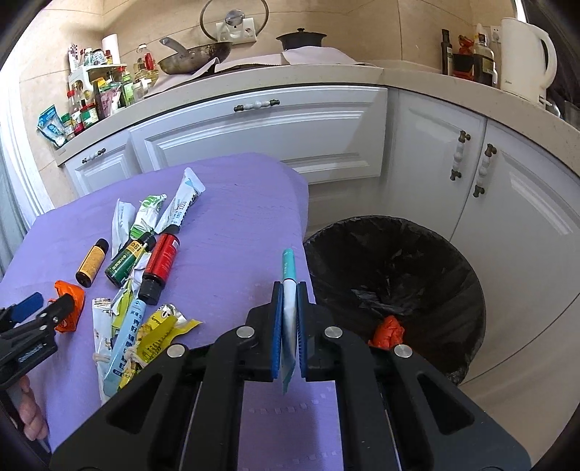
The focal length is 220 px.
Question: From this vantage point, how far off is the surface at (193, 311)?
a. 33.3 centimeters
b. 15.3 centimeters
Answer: b. 15.3 centimeters

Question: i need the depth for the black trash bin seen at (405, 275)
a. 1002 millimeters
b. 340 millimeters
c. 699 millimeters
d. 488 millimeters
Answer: b. 340 millimeters

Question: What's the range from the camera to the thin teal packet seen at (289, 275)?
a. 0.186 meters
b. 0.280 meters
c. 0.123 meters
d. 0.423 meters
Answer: c. 0.123 meters

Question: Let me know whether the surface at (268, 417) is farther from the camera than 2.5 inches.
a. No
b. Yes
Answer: b. Yes

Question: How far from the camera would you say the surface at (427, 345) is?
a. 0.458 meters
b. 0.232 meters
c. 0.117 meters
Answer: b. 0.232 meters

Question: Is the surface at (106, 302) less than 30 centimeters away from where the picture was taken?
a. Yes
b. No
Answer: a. Yes

